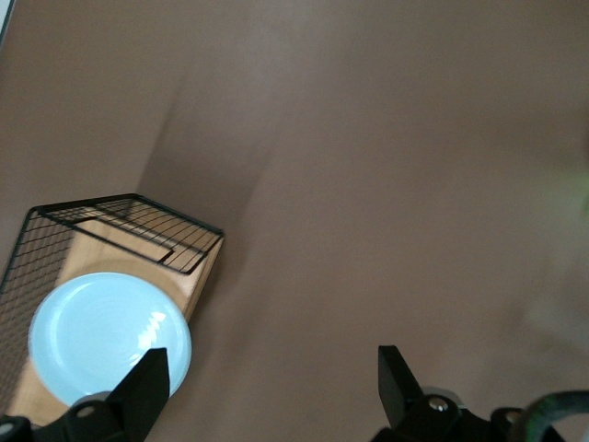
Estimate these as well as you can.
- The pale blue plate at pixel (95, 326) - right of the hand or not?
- Nope
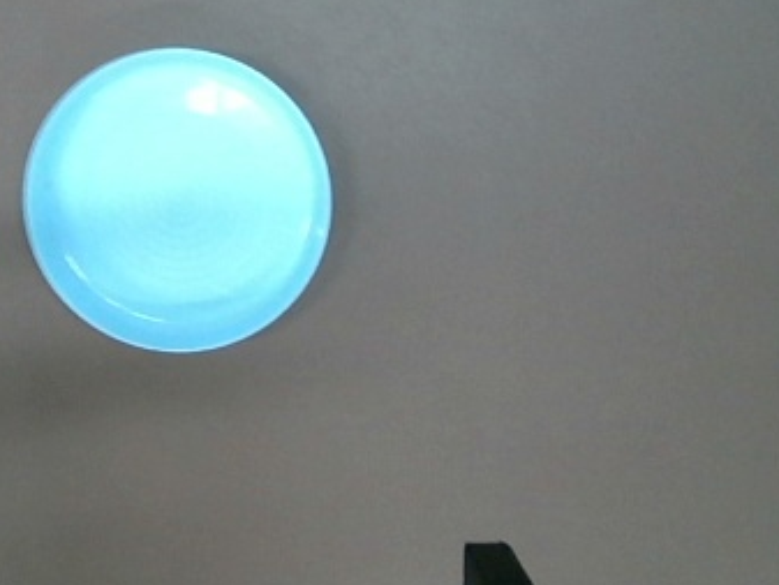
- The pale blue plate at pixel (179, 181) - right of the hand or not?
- Nope
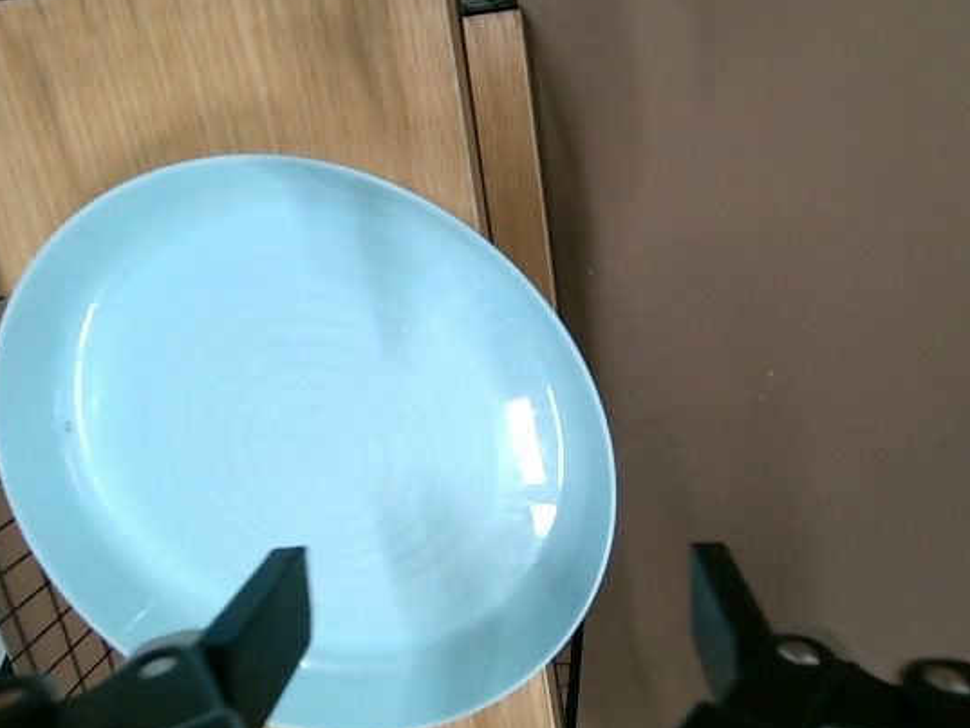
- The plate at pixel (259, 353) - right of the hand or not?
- Nope
